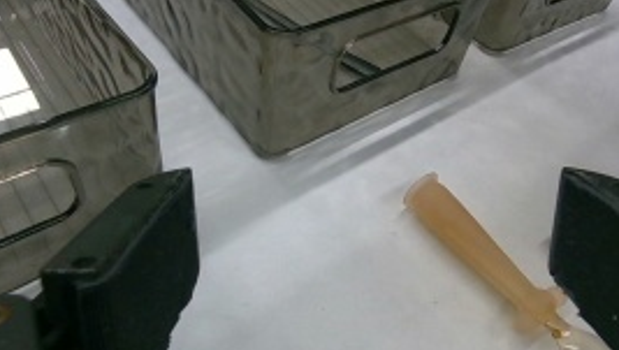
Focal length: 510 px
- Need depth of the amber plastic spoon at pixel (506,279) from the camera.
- About 8.2 inches from the camera.
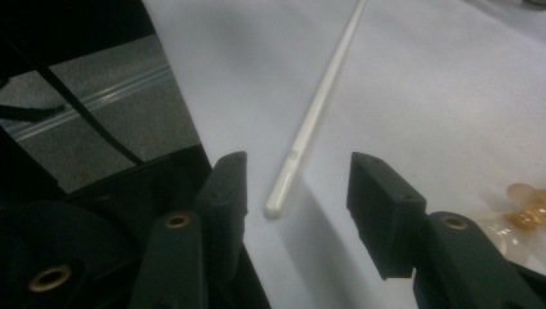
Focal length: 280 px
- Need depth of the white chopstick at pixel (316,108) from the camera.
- About 6.5 inches from the camera.
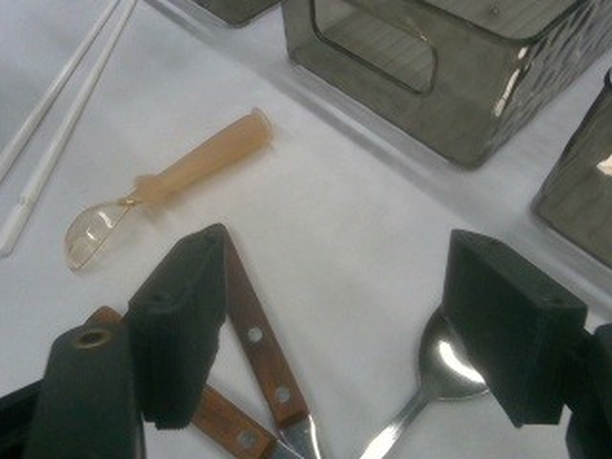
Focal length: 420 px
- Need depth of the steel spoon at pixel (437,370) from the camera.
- About 6.5 inches from the camera.
